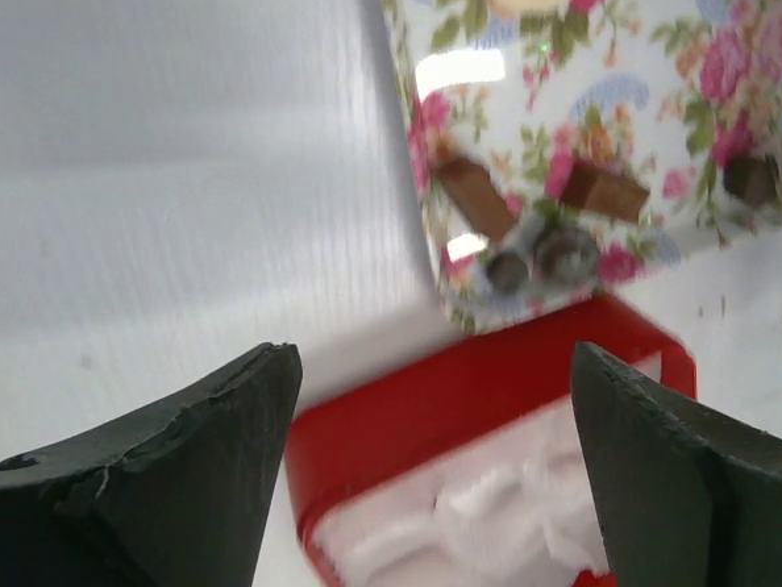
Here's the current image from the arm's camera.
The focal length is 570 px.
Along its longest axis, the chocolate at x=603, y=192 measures 3.6 centimeters.
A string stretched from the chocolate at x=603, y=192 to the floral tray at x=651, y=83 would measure 5.2 centimeters.
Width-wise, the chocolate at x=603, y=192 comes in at 1.8 centimeters.
